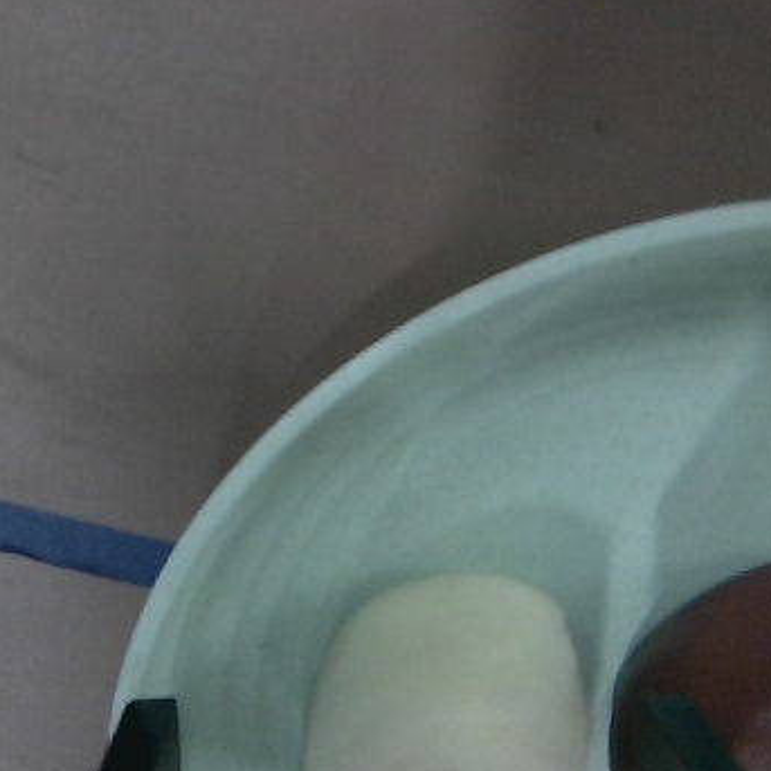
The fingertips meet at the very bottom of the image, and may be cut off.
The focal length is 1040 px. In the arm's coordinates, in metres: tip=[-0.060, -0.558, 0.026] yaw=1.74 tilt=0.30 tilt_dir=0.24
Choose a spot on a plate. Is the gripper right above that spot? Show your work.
Plate: at (684, 401)
Going straight down, the gripper lands at: (403, 745)
Offset right in the picture ≈ 0.045 m
Offset up in the picture ≈ 0.048 m
Picture right, in the arm's axes = (cos(yaw), sin(yaw)) = (cos(1.74), sin(1.74)) = (-0.168, 0.986)
Picture up, in the arm's axes = (-sin(yaw), cos(yaw)) = (-0.986, -0.168)
Move = offset right × picture right + offset up × picture up = 0.045 × (-0.168, 0.986) + 0.048 × (-0.986, -0.168) = (-0.055, 0.036) m
Goal = tip + move = (-0.060, -0.558) + (-0.055, 0.036) = (-0.115, -0.522) m
Distance to move = √((-0.055)² + 0.036²) = 0.066 m
Lined up (within 0.02 m)? 0.066 ≥ 0.02, so no
